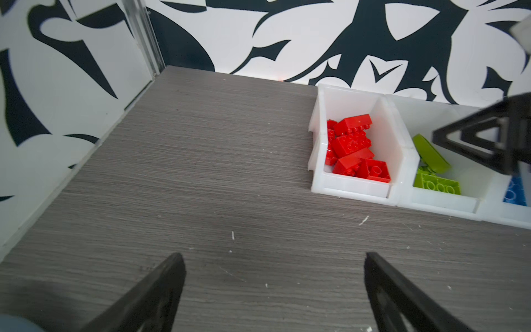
* **camera range to the lego seen at (373, 168) (inches):** 10.7
* **the lego seen at (373, 168) lateral displacement (inches):** right by 5.9
